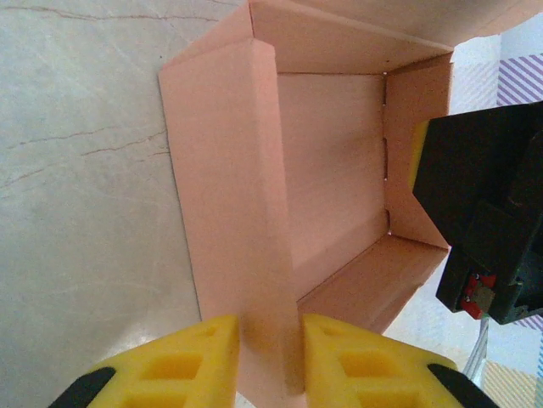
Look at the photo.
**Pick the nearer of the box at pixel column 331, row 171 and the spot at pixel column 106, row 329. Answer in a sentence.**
The spot at pixel column 106, row 329 is in front.

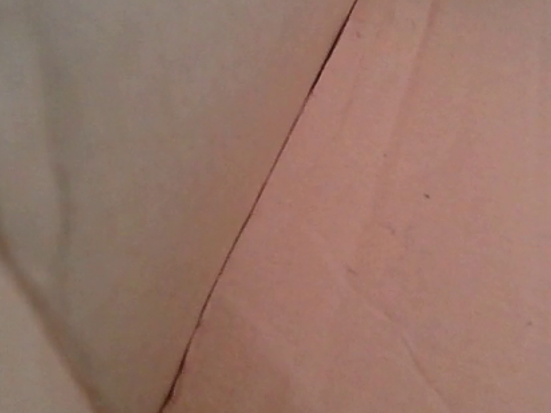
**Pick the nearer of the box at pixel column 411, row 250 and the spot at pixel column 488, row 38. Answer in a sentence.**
The box at pixel column 411, row 250 is in front.

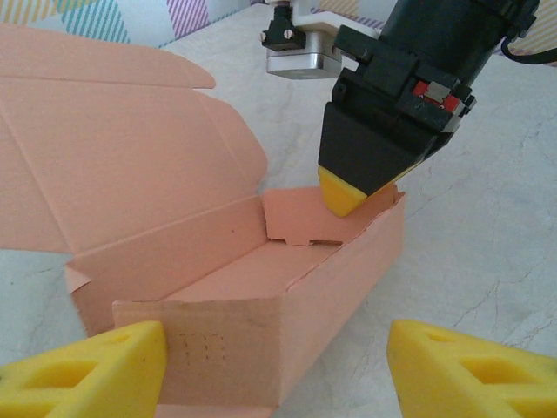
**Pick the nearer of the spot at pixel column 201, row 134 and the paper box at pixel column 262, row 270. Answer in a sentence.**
The paper box at pixel column 262, row 270 is in front.

